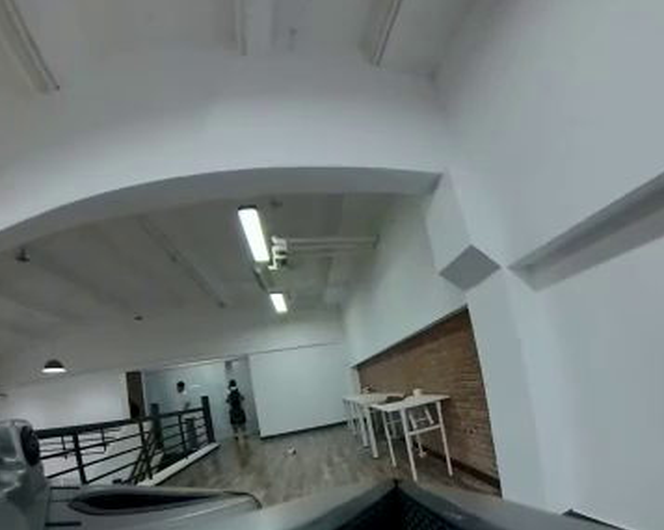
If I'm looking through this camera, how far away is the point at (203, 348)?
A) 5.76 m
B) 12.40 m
A) 5.76 m
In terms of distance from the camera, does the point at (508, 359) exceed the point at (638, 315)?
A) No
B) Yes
B) Yes
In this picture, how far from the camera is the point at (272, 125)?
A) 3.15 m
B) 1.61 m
B) 1.61 m
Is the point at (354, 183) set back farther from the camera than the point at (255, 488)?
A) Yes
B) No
B) No
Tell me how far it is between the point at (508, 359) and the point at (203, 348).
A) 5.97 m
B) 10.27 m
A) 5.97 m
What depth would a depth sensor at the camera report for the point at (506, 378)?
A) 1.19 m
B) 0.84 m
A) 1.19 m
